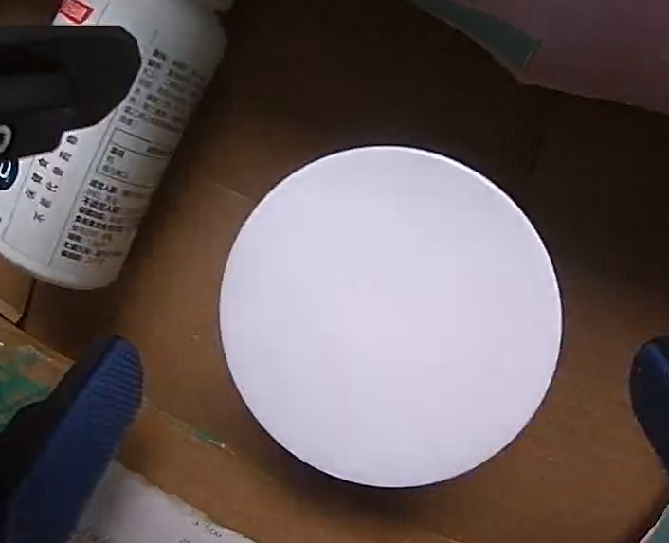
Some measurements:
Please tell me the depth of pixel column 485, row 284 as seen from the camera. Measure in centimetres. 10.5 centimetres
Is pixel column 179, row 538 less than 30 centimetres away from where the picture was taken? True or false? true
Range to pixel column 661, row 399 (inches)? 3.7 inches
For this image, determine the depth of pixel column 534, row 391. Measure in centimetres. 10.4 centimetres
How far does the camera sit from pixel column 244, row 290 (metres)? 0.117 metres
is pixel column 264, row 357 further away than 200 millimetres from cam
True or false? false
